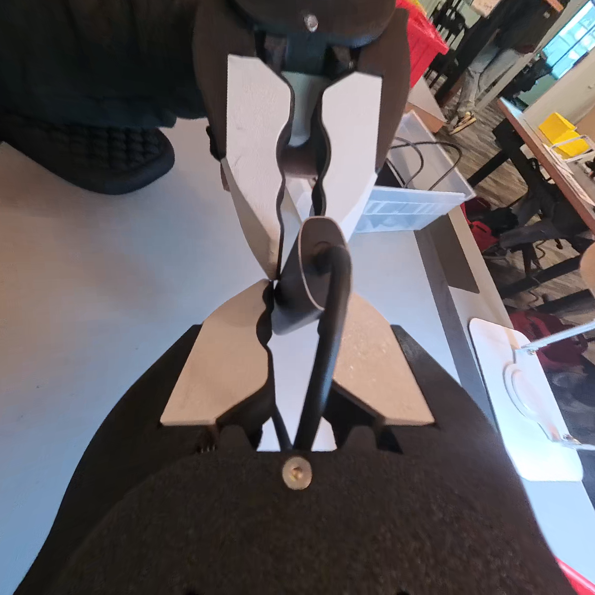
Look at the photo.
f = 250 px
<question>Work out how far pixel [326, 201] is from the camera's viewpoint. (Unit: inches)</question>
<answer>4.3 inches</answer>
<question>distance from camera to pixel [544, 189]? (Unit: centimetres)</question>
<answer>141.4 centimetres</answer>
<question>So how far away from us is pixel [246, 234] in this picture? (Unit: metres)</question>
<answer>0.115 metres</answer>
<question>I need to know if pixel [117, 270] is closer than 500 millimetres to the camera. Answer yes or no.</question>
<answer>yes</answer>
